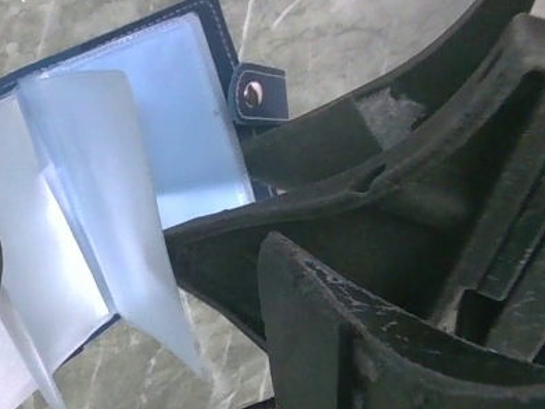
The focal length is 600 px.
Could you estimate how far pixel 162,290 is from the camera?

182 millimetres

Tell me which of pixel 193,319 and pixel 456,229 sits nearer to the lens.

pixel 456,229

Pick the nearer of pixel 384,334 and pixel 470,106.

pixel 384,334

